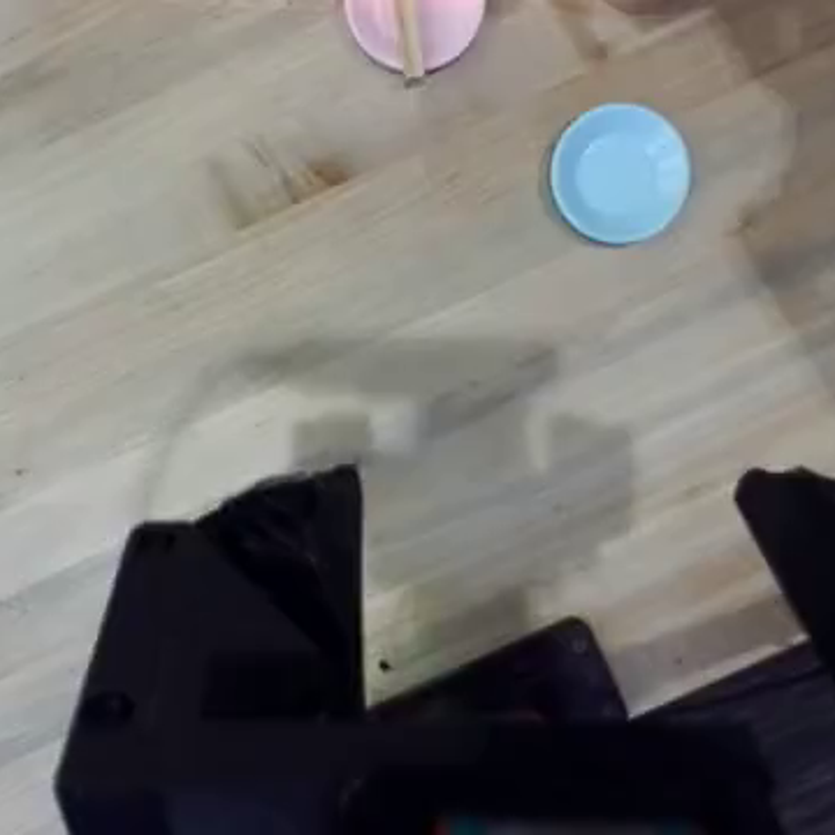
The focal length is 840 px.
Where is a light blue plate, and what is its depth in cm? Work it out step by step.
Pixel: (622, 161)
Opposite edges: (550, 175), (690, 175)
Span in the image = 690 - 550 = 140 px
Real span ~ 7.9 cm
Distance = focal length * real span / span in the image = 840 * 7.9 / 140 = 47.4 cm
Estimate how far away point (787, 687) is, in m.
0.505
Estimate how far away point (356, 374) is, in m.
0.496
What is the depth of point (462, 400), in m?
0.497
